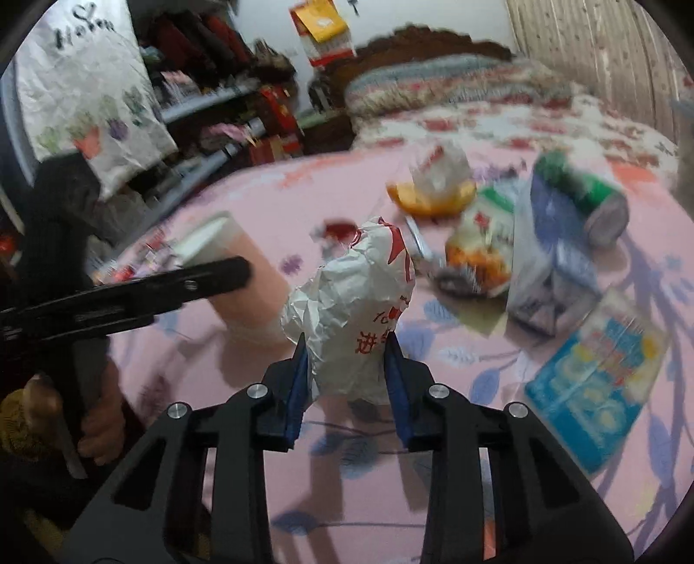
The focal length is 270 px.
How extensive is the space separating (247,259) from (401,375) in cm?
11.3

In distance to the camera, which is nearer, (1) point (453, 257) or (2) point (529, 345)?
(2) point (529, 345)

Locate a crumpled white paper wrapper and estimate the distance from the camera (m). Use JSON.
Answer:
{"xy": [360, 313], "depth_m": 0.099}

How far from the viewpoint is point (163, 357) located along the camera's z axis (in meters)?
0.214

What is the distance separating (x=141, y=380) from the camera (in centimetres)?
19.9

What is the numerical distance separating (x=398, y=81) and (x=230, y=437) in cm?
199.8

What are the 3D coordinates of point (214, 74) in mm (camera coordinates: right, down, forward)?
(-868, -1349, 1216)

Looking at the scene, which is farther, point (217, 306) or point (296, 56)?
point (296, 56)

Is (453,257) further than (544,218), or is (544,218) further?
(453,257)

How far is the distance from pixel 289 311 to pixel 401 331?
82 mm

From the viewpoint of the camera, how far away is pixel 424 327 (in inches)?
6.55

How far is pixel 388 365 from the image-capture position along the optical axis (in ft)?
0.329

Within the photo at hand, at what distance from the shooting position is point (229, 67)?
49.75 inches

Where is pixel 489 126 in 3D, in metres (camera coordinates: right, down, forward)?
(0.498, -0.531, 0.725)

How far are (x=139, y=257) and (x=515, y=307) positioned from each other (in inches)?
23.28

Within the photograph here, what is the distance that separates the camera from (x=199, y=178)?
1141 millimetres

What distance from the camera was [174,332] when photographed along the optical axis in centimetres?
23.5

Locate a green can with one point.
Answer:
[581,195]

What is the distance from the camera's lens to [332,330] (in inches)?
3.91

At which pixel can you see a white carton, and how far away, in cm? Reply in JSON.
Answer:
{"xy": [542, 269], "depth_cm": 10.5}
